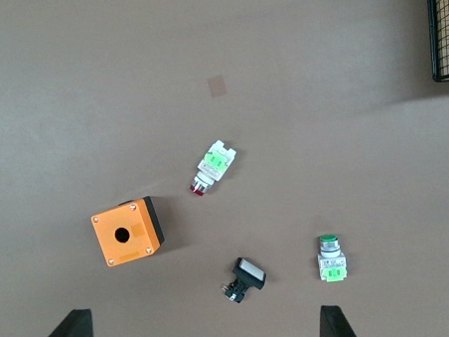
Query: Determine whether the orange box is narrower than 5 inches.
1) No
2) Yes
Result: 2
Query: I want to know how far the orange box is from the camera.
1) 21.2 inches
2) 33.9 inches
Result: 1
